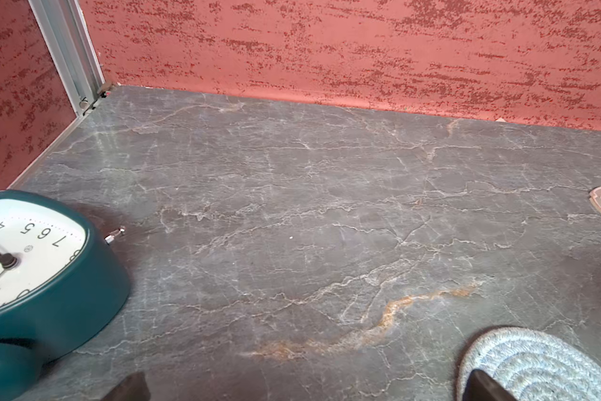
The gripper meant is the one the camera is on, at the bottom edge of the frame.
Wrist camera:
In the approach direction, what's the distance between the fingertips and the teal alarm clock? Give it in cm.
6.4cm
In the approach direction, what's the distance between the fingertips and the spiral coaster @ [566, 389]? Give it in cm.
5.9cm
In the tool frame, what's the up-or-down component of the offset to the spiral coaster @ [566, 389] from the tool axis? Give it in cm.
Down 8.6cm
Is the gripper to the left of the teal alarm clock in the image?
No
